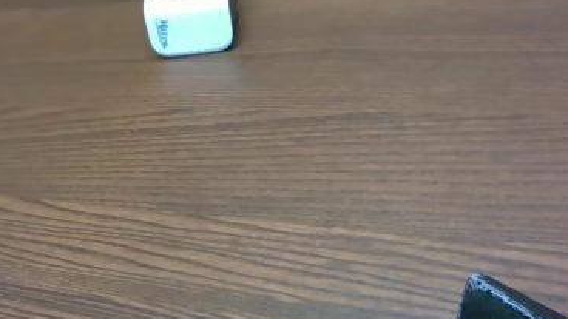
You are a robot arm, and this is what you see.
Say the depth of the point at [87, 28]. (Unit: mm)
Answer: about 619 mm
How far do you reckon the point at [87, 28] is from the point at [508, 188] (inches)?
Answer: about 20.6 in
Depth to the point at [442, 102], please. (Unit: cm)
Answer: about 40.8 cm
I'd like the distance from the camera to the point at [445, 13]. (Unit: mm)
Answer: about 518 mm
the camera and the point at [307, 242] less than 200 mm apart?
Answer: no
